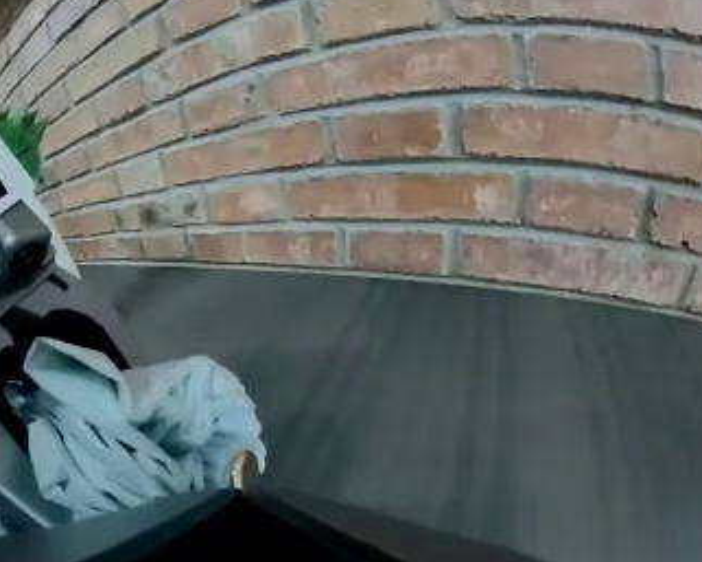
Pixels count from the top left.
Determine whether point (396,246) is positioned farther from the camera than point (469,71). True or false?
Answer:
True
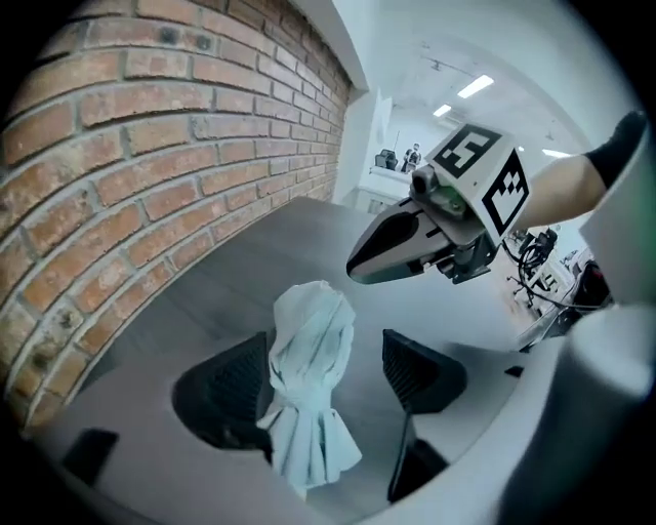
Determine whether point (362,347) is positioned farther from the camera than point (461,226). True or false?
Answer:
True
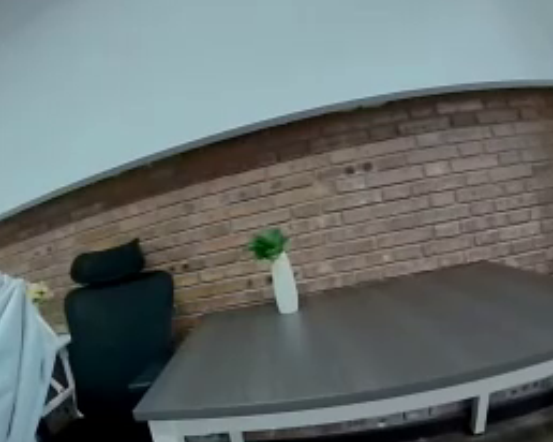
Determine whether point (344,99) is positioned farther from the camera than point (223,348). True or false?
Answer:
True
